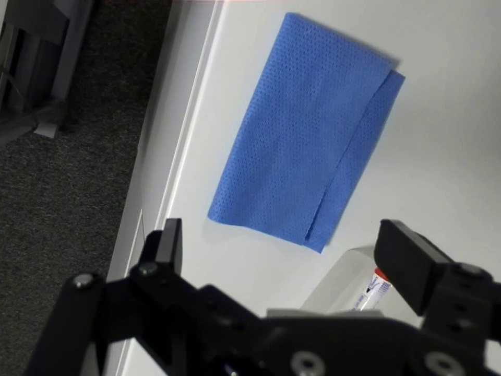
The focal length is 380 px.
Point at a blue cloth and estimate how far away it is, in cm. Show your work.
Location: (329, 84)
Edges: (267, 233), (348, 39)
Apparent size = sqrt((348 - 267)**2 + (233 - 39)**2) = 210 px
Physical size ~ 18.7 cm
Distance = focal length * physical size / apparent size = 380 * 18.7 / 210 = 33.8 cm
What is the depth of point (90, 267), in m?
1.338
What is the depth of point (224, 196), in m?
0.346
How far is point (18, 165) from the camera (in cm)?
119.6
